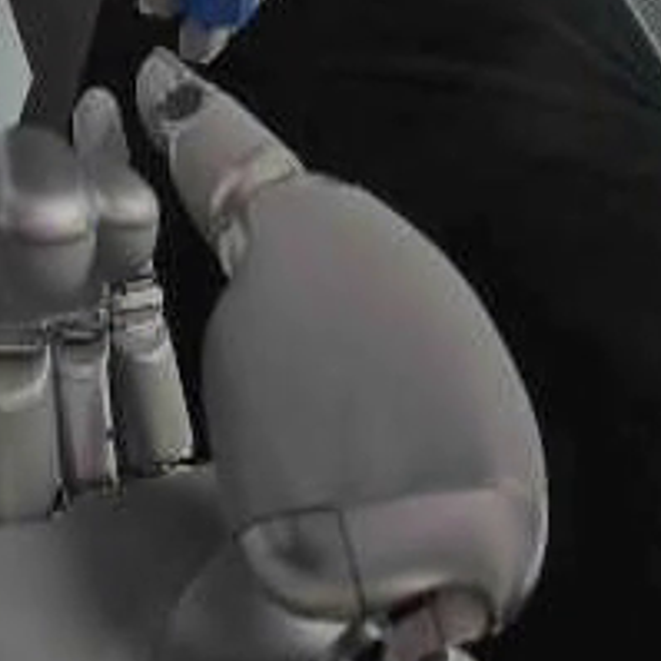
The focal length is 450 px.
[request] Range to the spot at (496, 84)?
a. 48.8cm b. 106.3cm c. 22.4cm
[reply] b.
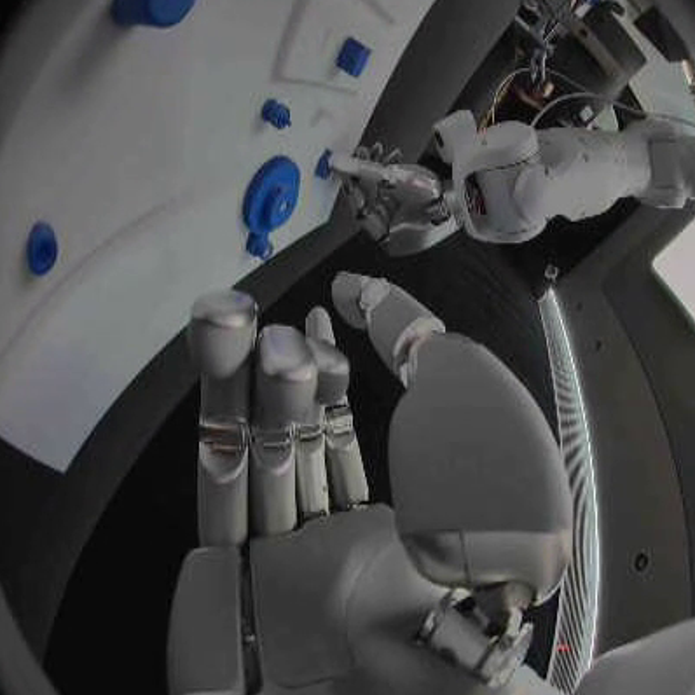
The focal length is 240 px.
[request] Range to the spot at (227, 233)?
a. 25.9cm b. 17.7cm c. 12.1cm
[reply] b.
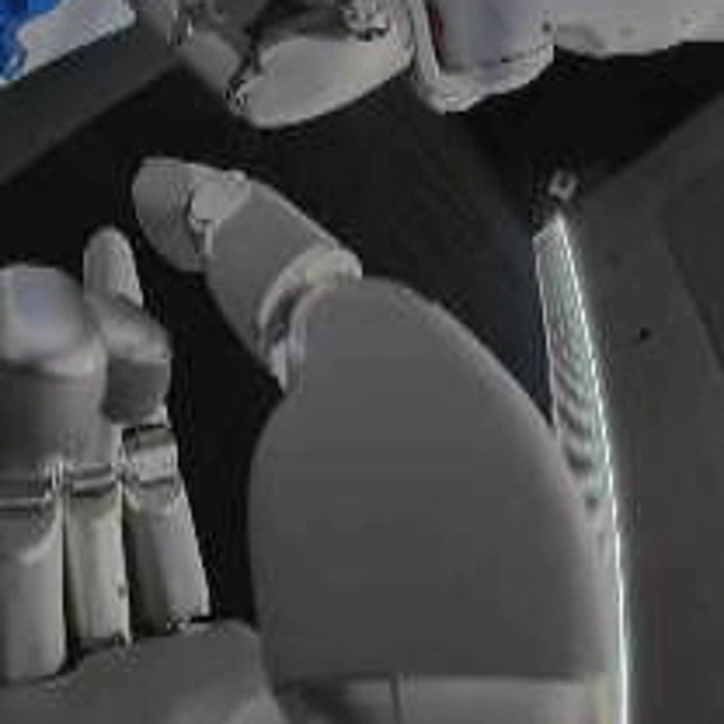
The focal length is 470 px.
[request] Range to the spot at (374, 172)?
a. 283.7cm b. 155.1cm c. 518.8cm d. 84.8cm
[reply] b.
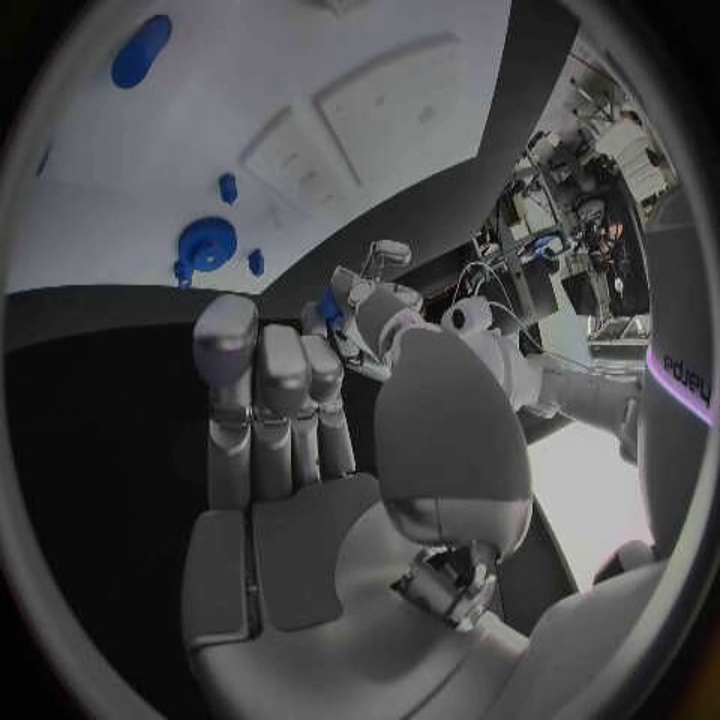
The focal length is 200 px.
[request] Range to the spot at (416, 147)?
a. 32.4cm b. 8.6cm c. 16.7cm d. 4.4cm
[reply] c.
